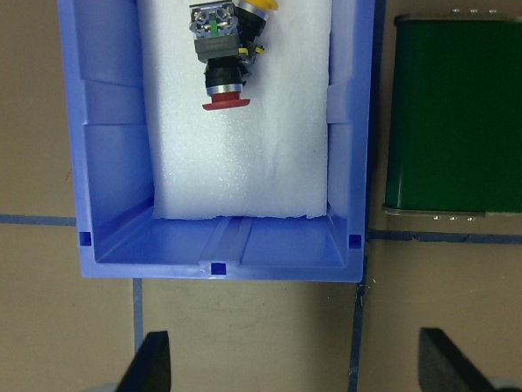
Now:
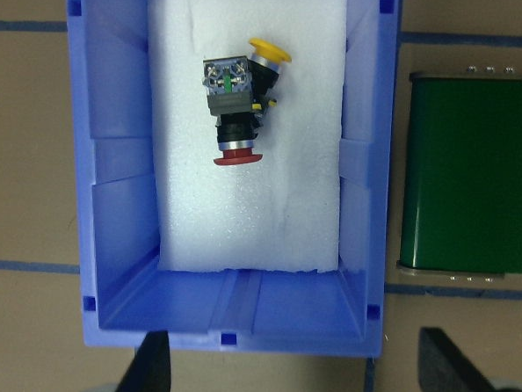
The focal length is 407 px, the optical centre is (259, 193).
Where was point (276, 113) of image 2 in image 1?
[264, 62]
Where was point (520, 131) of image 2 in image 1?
[501, 72]
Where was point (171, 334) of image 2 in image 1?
[164, 266]
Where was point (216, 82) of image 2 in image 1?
[203, 27]
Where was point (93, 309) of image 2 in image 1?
[89, 244]
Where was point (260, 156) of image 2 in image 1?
[248, 100]
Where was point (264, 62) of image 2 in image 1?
[251, 9]
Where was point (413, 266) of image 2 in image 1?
[397, 207]
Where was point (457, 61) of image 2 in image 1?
[443, 8]
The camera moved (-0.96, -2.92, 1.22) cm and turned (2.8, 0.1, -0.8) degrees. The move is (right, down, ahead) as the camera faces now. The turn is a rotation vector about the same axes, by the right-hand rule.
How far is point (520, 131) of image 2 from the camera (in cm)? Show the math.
Same point in image 1: (501, 72)
Lens distortion: small
Corrected for the turn = (501, 72) rotated by (-2.8, -0.1, 0.8) degrees = (498, 97)
Parallax in y = 97 − 131 = -34 px
Pixels from centre = 97 − 193 = -96 px
Depth = (focal length × move down − pixels from centre × move ahead) / parallax = (407 × (-2.92) − (-96) × 1.22) / (-34) = (-1188.44 − (-117.12)) / (-34) = -1071.32 / (-34) = 31.5 cm
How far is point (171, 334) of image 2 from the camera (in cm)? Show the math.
Same point in image 1: (164, 266)
Lens distortion: small
Corrected for the turn = (164, 266) rotated by (-2.8, -0.1, 0.8) degrees = (161, 285)
Parallax in y = 285 − 334 = -49 px
Pixels from centre = 285 − 193 = 92 px
Depth = (focal length × move down − pixels from centre × move ahead) / parallax = (407 × (-2.92) − 92 × 1.22) / (-49) = (-1188.44 − 112.24) / (-49) = -1300.68 / (-49) = 26.5 cm
